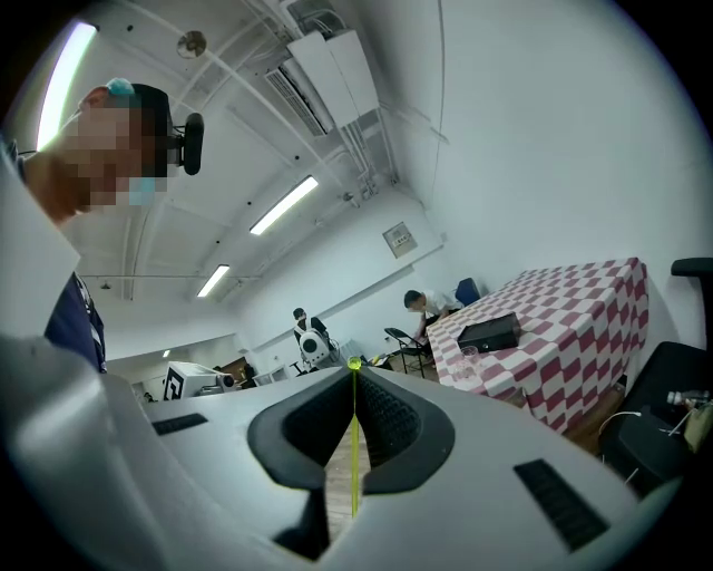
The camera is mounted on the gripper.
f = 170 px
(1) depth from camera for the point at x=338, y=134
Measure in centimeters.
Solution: About 185.8 centimeters.
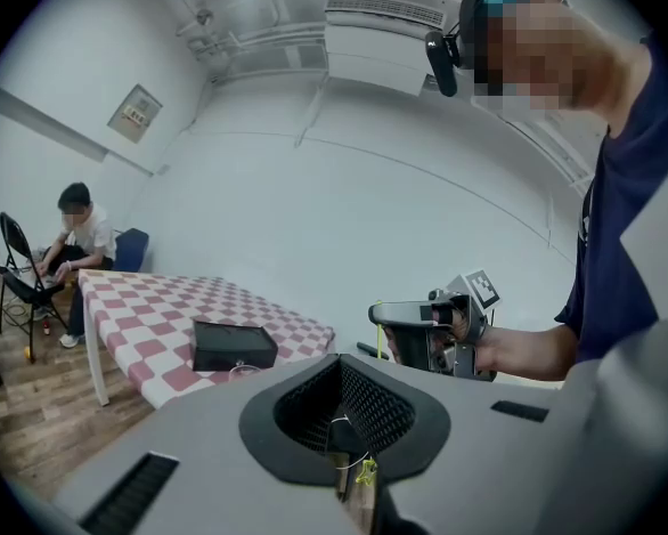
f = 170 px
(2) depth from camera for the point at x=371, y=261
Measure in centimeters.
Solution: About 117.7 centimeters.
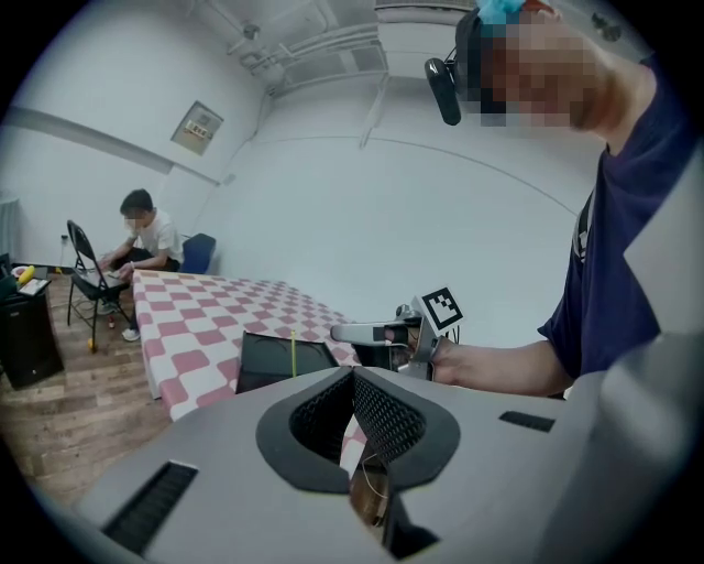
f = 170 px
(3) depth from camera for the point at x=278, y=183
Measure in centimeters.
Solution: About 139.5 centimeters.
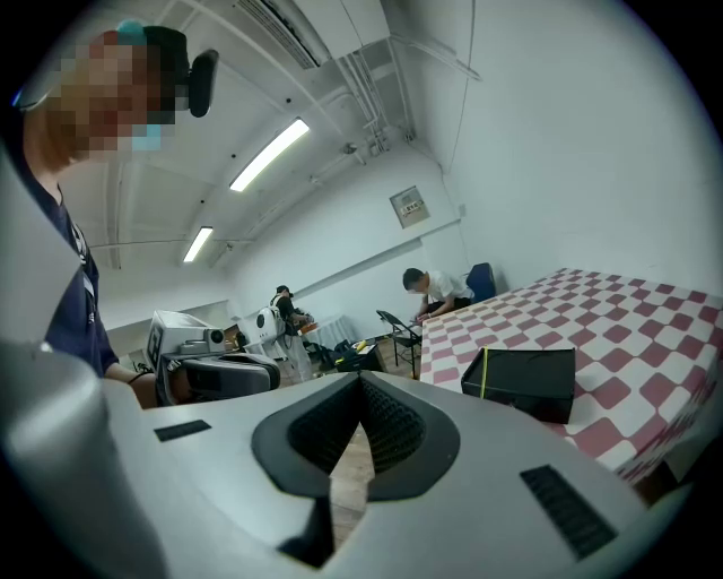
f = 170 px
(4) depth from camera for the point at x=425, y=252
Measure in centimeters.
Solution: About 255.9 centimeters.
